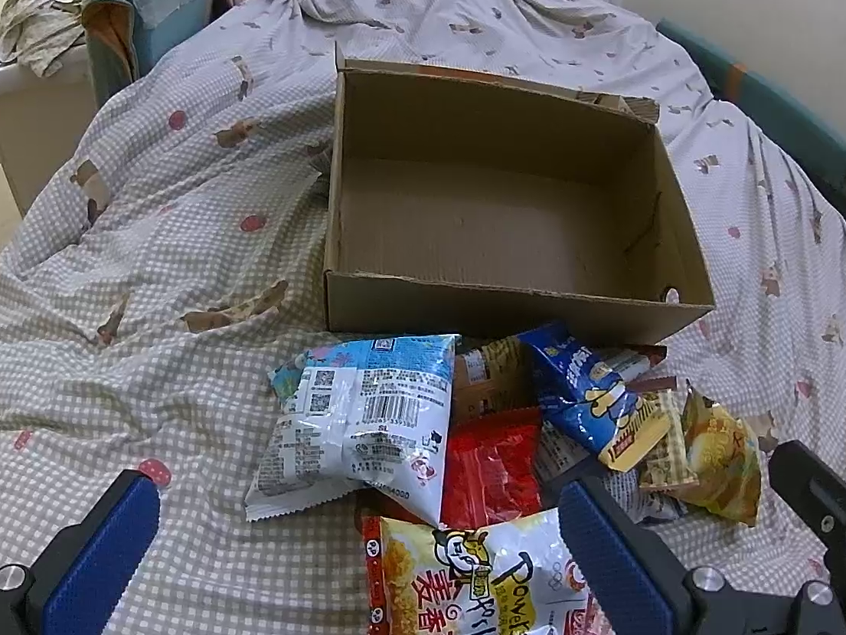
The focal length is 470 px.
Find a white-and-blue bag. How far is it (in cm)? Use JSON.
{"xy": [363, 426], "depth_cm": 21.5}
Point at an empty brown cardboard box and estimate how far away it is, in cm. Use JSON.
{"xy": [516, 303], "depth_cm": 27.3}
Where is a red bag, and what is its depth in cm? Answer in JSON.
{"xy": [489, 479], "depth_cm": 22.0}
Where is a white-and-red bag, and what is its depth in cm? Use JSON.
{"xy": [478, 610], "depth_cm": 16.2}
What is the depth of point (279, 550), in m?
0.230
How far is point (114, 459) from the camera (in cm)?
25.1
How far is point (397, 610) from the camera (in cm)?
17.2
